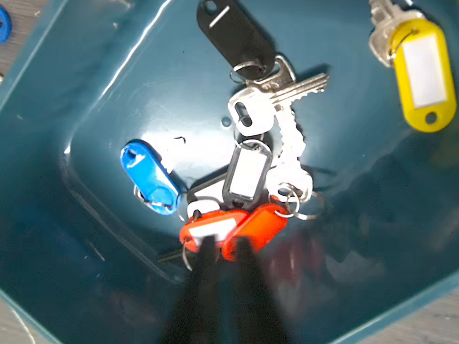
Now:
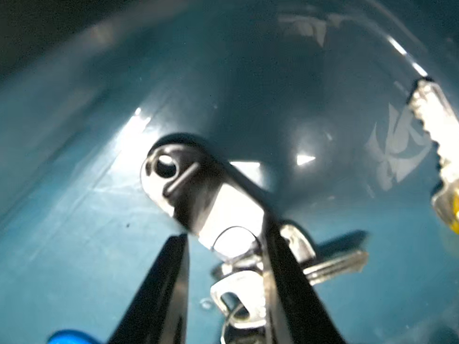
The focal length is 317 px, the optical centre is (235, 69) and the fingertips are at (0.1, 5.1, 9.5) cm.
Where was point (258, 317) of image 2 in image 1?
[257, 127]
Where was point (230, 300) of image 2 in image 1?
[240, 109]
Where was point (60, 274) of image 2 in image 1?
[141, 91]
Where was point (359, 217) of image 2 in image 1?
[323, 56]
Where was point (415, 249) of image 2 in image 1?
[360, 84]
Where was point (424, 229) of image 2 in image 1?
[367, 66]
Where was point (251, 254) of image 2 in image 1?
[258, 77]
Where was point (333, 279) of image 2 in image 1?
[306, 97]
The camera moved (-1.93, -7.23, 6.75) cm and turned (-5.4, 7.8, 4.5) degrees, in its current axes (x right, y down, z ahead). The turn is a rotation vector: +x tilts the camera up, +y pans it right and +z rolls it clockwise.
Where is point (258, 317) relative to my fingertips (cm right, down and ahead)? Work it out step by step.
Same point in image 1: (257, 127)
Lens distortion: small
Without the rotation = (257, 127) rotated by (5.4, -7.8, -4.5) degrees = (217, 96)
Parallax in y = 96 - 317 = -221 px
Pixels from centre = 96 - 69 = 27 px
Depth = (focal length * move down - pixels from centre * move ahead) / parallax = (317 * (-7.23) - 27 * 6.75) / (-221) = (-2291.91 - 182.25) / (-221) = -2474.16 / (-221) = 11.2 cm
Right of the camera ~ 0.8 cm
Down from the camera ~ 8.2 cm
From the fingertips = (right, down, depth) - fingertips = (0.8, 8.2, 11.2) - (0.1, 5.1, 9.5) = (0.7, 3.1, 1.7) cm
Between the fingers? no
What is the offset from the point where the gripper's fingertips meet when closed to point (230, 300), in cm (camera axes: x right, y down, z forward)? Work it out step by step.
Same point in image 1: (240, 109)
Lens distortion: small
Without the rotation = (240, 109) rotated by (5.4, -7.8, -4.5) degrees = (199, 80)
Parallax in y = 80 - 300 = -220 px
Pixels from centre = 80 - 69 = 11 px
Depth = (focal length * move down - pixels from centre * move ahead) / parallax = (317 * (-7.23) - 11 * 6.75) / (-220) = (-2291.91 - 74.25) / (-220) = -2366.16 / (-220) = 10.8 cm
Right of the camera ~ -0.2 cm
Down from the camera ~ 7.4 cm
From the fingertips = (right, down, depth) - fingertips = (-0.2, 7.4, 10.8) - (0.1, 5.1, 9.5) = (-0.3, 2.3, 1.3) cm
Between the fingers? no
